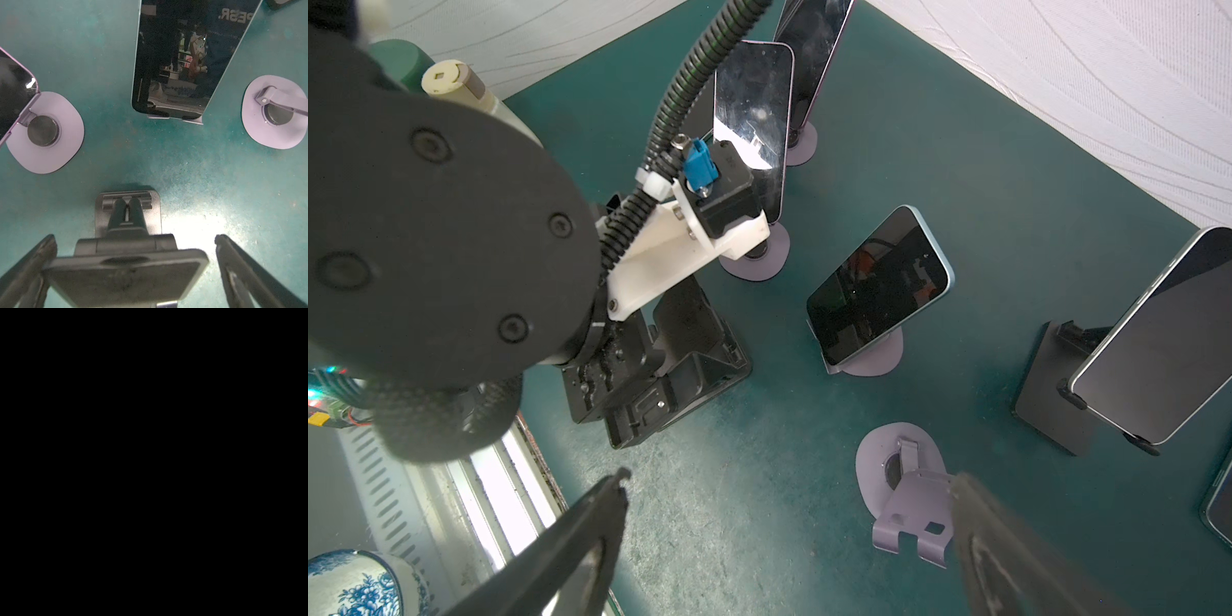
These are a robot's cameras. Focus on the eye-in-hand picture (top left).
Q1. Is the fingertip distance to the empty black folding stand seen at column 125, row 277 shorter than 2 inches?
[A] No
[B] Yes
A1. [B]

